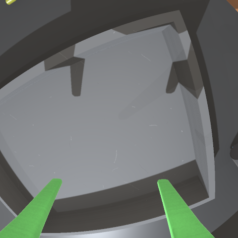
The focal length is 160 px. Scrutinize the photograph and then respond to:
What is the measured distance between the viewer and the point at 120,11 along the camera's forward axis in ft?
0.320

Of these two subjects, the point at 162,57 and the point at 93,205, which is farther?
the point at 93,205

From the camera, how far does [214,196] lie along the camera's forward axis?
11.5 centimetres

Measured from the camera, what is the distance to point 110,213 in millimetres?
145

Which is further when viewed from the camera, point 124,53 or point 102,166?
point 102,166

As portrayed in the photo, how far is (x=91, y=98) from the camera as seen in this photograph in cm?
11.6

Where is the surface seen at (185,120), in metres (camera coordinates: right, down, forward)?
(0.055, 0.001, 0.121)

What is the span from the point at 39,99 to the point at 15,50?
0.050 metres

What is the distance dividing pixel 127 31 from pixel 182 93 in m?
0.064

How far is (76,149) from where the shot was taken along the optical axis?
5.14 inches

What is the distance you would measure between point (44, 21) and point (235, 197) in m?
0.300

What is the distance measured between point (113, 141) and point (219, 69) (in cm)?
10.9

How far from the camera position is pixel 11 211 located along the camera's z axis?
12.8cm

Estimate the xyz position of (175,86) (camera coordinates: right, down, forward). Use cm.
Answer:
(4.3, -2.4, 11.3)

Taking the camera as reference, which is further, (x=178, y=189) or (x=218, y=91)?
(x=178, y=189)

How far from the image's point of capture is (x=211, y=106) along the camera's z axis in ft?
0.394

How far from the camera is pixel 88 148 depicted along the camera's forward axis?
0.130 metres

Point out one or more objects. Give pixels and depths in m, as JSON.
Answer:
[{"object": "tray", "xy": [101, 130], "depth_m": 0.125}]
